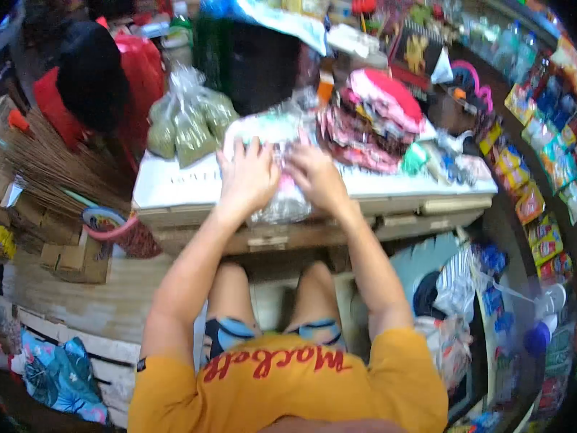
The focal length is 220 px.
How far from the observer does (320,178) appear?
327mm

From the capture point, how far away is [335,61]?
440mm

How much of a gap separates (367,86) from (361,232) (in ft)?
0.83

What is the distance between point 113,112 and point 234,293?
0.78 m

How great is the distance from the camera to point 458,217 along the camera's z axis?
0.55 m

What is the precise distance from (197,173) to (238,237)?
0.16m

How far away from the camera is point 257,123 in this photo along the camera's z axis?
1.361 feet

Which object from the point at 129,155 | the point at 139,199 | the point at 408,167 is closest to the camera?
the point at 139,199

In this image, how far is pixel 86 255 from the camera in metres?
0.73

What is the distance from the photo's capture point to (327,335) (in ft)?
1.64

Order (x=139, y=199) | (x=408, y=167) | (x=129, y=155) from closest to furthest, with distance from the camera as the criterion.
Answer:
1. (x=139, y=199)
2. (x=408, y=167)
3. (x=129, y=155)

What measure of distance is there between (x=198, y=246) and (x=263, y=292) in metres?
0.77

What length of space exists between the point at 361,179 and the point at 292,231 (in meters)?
0.18

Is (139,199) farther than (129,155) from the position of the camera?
No

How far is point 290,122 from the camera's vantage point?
422mm

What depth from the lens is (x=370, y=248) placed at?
0.33m

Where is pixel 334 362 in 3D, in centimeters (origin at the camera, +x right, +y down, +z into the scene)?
(6.9, 21.3, 26.9)

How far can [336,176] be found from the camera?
340 mm

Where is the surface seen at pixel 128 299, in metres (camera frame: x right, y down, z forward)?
(-0.692, 0.365, 0.727)

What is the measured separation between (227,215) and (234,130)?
0.614 ft

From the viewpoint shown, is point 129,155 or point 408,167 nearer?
point 408,167

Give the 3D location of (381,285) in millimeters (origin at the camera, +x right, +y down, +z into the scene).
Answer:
(151, 112, 325)
